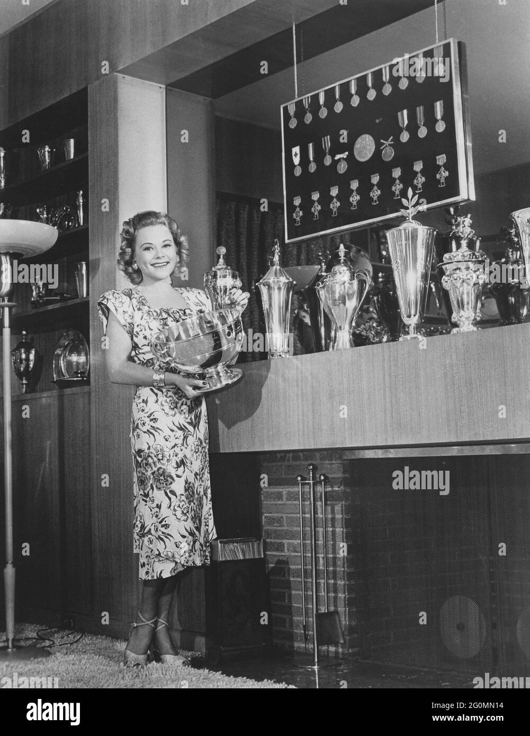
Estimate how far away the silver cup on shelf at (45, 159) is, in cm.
457.0
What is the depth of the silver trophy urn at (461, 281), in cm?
284.8
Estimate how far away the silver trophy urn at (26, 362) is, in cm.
470.7
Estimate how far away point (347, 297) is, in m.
3.199
